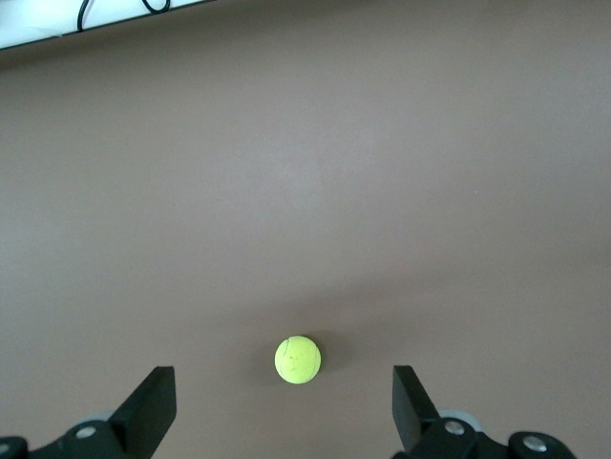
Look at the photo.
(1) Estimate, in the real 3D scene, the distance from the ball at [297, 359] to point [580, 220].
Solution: 46.2 cm.
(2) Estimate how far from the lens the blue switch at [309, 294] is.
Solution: I can't spot any blue switch.
